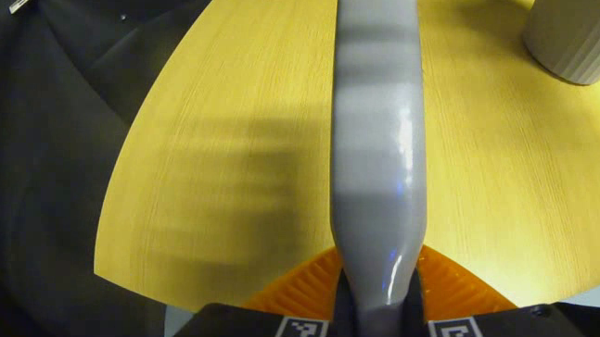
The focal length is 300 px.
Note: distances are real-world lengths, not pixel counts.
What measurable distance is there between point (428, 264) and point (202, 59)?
0.482 metres

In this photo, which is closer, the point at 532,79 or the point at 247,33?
the point at 532,79

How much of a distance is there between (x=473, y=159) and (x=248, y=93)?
0.313m

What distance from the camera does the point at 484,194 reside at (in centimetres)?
27.9

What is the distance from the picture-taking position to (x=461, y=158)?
0.997ft

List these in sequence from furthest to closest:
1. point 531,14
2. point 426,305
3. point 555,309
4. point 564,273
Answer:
point 531,14, point 564,273, point 426,305, point 555,309

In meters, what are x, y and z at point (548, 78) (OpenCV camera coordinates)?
(0.386, -0.148, 0.324)

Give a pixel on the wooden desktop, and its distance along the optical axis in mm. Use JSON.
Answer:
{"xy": [233, 179], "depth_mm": 347}

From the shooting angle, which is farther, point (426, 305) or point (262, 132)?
point (262, 132)

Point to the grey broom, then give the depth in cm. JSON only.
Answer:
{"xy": [378, 142], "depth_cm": 10.5}

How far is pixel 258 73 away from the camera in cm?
42.0

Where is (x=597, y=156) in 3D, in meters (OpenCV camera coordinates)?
(0.395, 0.008, 0.253)

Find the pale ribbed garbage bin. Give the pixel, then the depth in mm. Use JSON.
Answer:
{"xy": [591, 18], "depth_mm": 196}

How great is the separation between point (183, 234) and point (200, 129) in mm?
160

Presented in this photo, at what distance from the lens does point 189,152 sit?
0.376 meters

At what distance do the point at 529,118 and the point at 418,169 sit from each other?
1.097 ft

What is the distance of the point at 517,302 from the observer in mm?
217

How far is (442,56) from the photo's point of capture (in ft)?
1.246

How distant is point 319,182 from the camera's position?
1.064 feet

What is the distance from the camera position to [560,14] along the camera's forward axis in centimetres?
24.2
